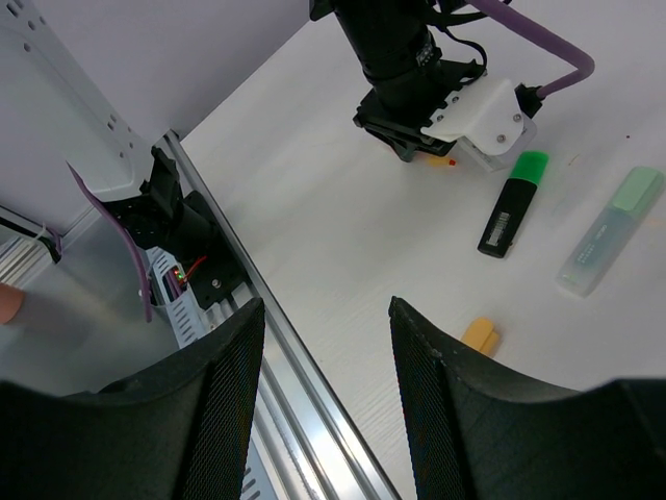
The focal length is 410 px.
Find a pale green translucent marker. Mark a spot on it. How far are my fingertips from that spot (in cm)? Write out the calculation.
Where the fingertips would meet: at (325, 308), depth ~ 14.9 cm
Pale green translucent marker: at (599, 247), depth ~ 30.9 cm
Ahead = object depth - fingertip depth = 30.9 - 14.9 = 16.0 cm
Right of the fingertips ~ 20.8 cm
Down from the fingertips ~ -2.4 cm
Distance = sqrt(ahead**2 + right**2 + down**2) = sqrt(16.0**2 + 20.8**2 + (-2.4)**2) = 26.4 cm
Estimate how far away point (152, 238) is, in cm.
45.6
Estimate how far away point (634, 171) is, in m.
0.321
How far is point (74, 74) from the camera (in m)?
0.329
